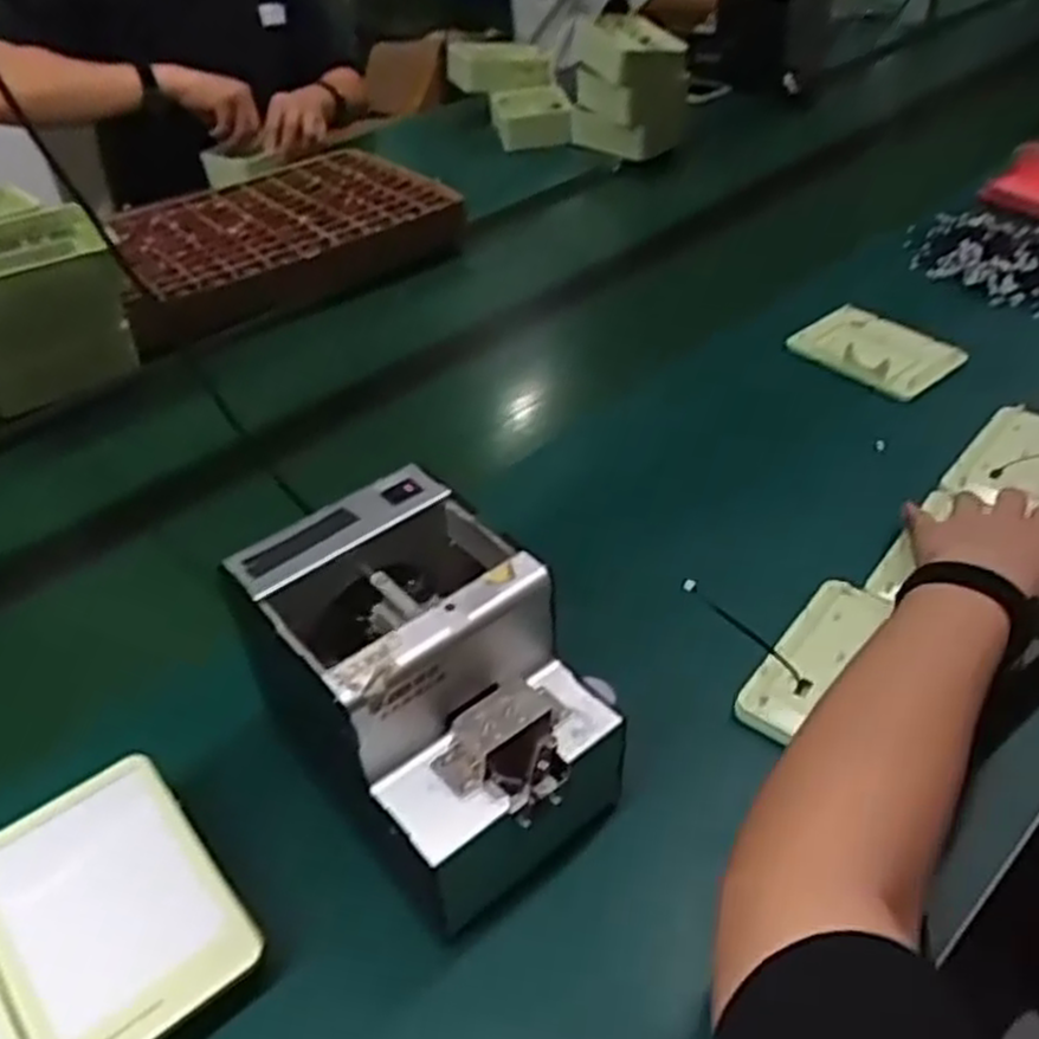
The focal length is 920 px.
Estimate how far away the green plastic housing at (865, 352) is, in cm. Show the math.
Opposite edges: (786, 341), (967, 359)
Physical span ≈ 17.1 cm
Apparent span = √((967 − 786)² + (359 − 341)²) = 182 px
Depth = focal length × physical span / apparent span = 920 × 17.1 / 182 = 86.4 cm
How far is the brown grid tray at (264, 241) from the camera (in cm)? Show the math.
Opposite edges: (123, 306), (461, 195)
Physical span ≈ 42.9 cm
Apparent span = √((461 − 123)² + (306 − 195)²) = 356 px
Depth = focal length × physical span / apparent span = 920 × 42.9 / 356 = 110.9 cm
